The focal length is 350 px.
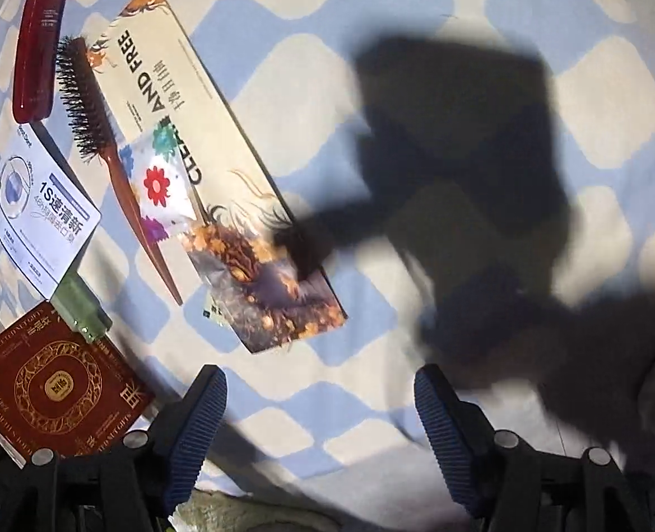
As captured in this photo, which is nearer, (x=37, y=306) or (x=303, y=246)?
(x=303, y=246)

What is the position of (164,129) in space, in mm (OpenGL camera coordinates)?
(-91, 79, -170)

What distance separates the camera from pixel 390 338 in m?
0.20

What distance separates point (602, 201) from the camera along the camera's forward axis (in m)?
0.13

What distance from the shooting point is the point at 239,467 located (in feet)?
1.01

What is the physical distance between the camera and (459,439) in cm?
7.2

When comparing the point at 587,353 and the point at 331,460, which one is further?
the point at 331,460

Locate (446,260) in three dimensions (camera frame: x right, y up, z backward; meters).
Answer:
(0.060, 0.003, -0.168)

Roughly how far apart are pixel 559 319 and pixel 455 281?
2.71 inches

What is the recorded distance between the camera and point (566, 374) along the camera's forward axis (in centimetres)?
17.2

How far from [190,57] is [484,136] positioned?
0.502 ft

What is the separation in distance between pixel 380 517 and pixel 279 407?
0.607 feet

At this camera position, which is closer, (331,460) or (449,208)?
(449,208)

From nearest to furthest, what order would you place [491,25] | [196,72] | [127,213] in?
[491,25]
[196,72]
[127,213]

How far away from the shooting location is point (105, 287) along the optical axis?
9.66 inches

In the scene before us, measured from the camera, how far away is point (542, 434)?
19.4 cm

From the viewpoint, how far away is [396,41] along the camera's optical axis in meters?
0.13

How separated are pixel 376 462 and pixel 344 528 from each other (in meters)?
0.16

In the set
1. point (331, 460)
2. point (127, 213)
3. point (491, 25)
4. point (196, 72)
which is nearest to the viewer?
point (491, 25)

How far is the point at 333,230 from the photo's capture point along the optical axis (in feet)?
0.58

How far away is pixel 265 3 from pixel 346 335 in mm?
190

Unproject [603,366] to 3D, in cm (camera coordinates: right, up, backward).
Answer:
(17.8, -6.1, -16.2)

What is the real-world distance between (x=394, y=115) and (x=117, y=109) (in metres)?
0.17
